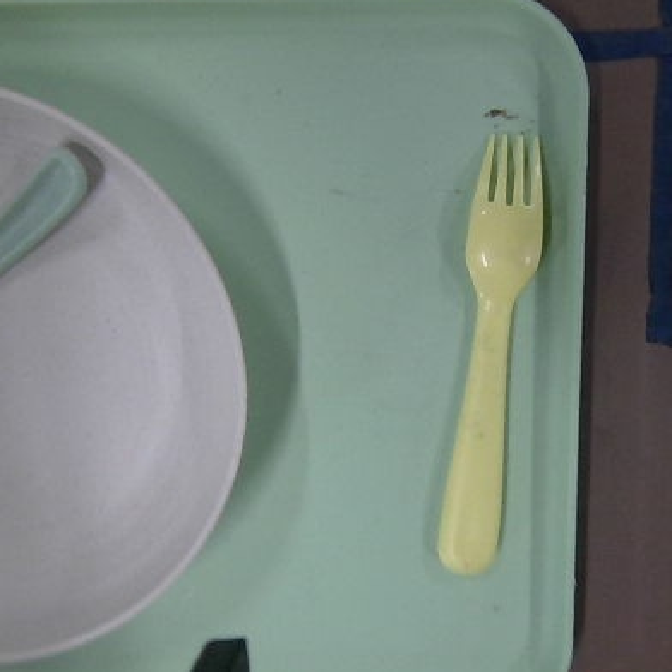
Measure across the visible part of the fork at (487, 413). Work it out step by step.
True size ~ 17.0 cm
Endpoints: (472, 574), (514, 137)
Apparent size = sqrt((514 - 472)**2 + (574 - 137)**2) = 439 px
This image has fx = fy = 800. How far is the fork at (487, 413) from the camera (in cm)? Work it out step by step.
Distance = focal length * true size / apparent size = 800 * 17.0 / 439 = 31.0 cm
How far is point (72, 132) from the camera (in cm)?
27.6
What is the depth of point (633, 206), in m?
0.307
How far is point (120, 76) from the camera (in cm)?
29.5
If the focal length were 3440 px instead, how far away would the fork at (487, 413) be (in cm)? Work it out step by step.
Distance = focal length * true size / apparent size = 3440 * 17.0 / 439 = 133.2 cm
